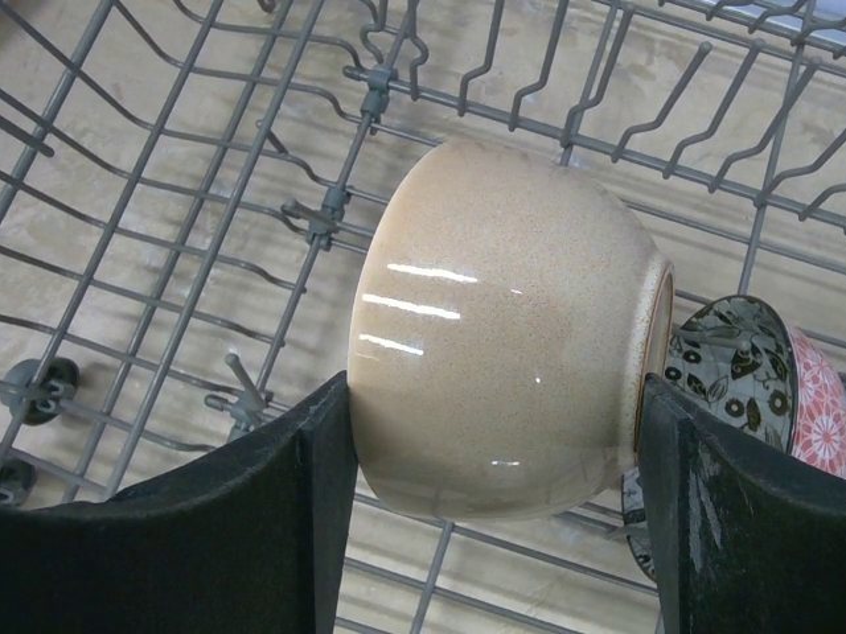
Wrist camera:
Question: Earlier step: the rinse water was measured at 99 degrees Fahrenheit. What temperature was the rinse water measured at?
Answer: The rinse water was measured at 99 degrees Fahrenheit.

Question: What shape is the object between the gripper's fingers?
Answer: Rounded and deep

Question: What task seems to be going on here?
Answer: The gripper is loading a bowl into a dish rack or taking one out.

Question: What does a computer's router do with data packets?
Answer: Forwards them between networks

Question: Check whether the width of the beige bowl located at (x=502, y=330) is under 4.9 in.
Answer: yes

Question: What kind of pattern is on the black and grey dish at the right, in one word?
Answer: Floral

